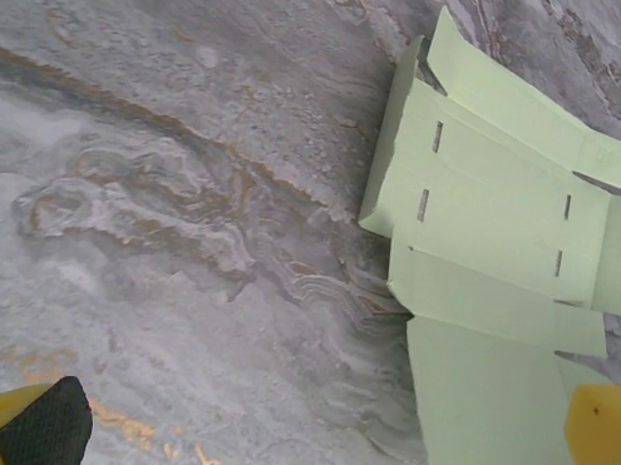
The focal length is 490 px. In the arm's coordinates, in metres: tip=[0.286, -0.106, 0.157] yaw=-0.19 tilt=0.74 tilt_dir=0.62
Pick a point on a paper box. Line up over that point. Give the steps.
Paper box: at (497, 214)
Where the gripper would land: (147, 323)
Gap right in the picture ≈ 0.231 m
Gap up in the picture ≈ 0.058 m
Picture right, in the arm's axes = (cos(yaw), sin(yaw)) = (cos(-0.19), sin(-0.19)) = (0.982, -0.189)
Picture up, in the arm's axes = (-sin(yaw), cos(yaw)) = (0.189, 0.982)
Move = gap right × picture right + gap up × picture up = 0.231 × (0.982, -0.189) + 0.058 × (0.189, 0.982) = (0.238, 0.013) m
Target = tip + move = (0.286, -0.106) + (0.238, 0.013) = (0.524, -0.093) m
Length of the move = √(0.238² + 0.013²) = 0.238 m
Lined up already (within 0.02 m)? 0.238 ≥ 0.02, so no
